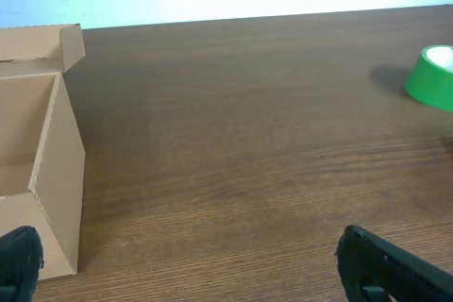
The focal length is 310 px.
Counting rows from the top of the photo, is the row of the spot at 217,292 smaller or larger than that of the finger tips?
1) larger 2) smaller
1)
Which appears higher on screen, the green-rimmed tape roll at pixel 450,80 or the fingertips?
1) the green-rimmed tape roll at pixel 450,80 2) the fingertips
1)
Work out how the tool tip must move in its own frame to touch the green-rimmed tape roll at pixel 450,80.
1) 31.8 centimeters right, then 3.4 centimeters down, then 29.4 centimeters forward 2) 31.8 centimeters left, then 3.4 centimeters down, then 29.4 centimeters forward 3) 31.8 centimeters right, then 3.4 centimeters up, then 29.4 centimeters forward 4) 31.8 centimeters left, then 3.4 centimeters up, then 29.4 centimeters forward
1)
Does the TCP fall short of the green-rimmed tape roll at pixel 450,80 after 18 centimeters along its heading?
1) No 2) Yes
2)
